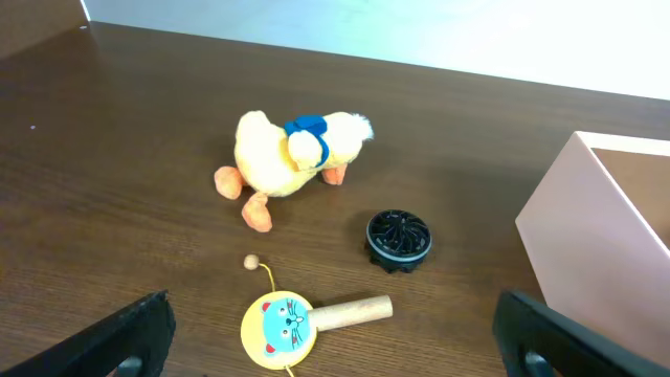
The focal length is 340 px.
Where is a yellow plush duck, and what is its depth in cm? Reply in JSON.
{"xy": [283, 155], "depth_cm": 28.0}
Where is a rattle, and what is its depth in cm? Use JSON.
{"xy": [283, 323], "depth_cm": 22.1}
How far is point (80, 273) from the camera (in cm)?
24.9
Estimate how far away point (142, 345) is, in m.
0.08
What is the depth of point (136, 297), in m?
0.24
